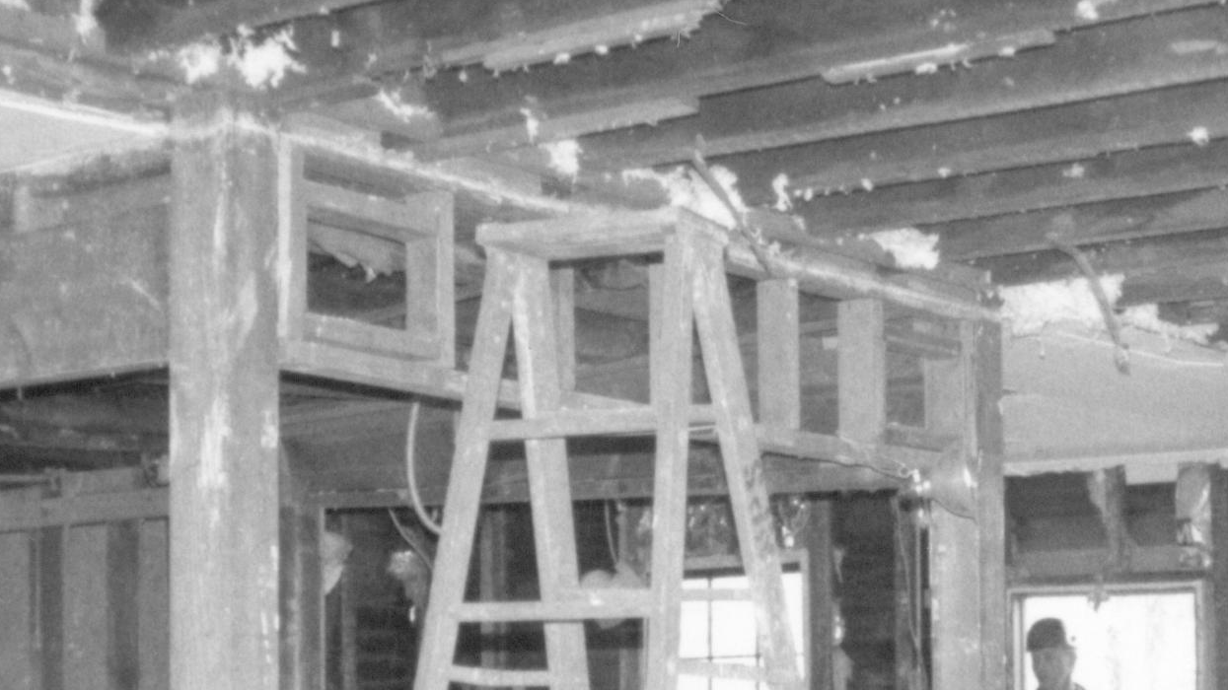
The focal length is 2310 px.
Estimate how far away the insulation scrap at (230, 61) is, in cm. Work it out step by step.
Edge pixels: (174, 61), (296, 61)
Actual span ~ 21.5 cm
Apparent span = 296 - 174 = 122 px
Distance = focal length * actual span / apparent span = 2310 * 21.5 / 122 = 407.1 cm
